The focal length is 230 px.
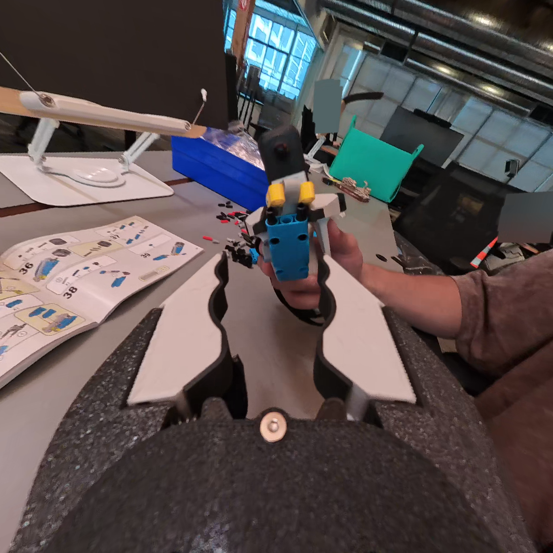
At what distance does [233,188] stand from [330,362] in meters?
0.548

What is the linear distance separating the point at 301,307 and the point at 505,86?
738.2 centimetres

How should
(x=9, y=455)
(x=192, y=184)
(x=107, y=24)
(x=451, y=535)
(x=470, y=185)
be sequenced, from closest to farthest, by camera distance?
(x=451, y=535), (x=9, y=455), (x=107, y=24), (x=192, y=184), (x=470, y=185)

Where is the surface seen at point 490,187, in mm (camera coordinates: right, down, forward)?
(1060, -441, 1147)

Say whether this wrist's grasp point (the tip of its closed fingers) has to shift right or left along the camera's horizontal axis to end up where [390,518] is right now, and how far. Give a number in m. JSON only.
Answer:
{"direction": "right", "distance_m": 0.019}

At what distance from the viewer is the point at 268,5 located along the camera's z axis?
4.654 metres

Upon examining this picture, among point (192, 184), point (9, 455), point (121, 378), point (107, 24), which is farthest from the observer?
point (192, 184)

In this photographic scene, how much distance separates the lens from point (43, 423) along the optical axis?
16.0 cm

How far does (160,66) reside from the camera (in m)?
0.354

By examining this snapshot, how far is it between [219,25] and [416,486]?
2.106ft

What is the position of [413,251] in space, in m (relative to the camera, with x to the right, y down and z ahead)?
(0.726, -0.133, 1.227)

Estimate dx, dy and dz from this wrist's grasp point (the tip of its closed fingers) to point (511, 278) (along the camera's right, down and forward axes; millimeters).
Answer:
(335, 18, 178)

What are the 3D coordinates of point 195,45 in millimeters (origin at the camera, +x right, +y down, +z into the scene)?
(-138, -392, 394)

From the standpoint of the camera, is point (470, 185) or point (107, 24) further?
point (470, 185)

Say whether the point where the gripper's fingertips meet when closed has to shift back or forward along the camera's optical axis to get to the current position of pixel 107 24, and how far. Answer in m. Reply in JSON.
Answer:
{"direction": "forward", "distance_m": 0.137}

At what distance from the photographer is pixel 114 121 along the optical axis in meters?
0.312

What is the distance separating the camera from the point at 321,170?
140.8 cm

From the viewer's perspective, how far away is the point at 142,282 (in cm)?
26.9

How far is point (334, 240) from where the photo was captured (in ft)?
0.746

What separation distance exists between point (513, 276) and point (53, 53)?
63.9 centimetres

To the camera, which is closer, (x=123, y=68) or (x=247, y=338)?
(x=247, y=338)

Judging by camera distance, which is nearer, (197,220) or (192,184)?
(197,220)

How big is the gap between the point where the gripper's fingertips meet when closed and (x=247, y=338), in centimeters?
15.4

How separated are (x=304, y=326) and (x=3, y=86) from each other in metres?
0.419

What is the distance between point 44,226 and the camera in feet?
0.970

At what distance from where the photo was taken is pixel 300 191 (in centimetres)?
11.5

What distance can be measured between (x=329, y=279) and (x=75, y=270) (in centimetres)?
27.5
